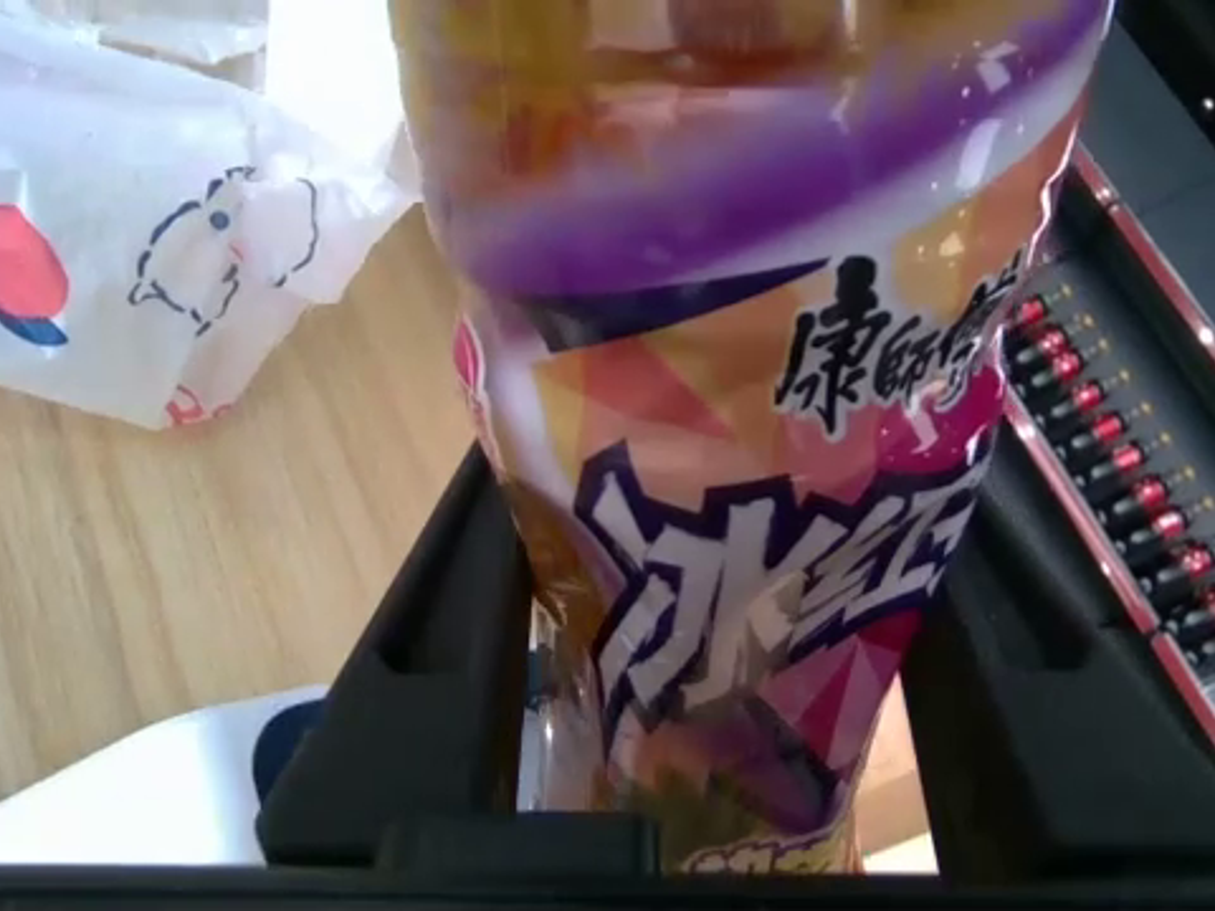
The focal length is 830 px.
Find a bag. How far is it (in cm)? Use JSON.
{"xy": [105, 223], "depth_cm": 16.2}
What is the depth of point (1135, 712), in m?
0.074
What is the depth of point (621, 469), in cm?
7.1
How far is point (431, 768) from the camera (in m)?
0.069
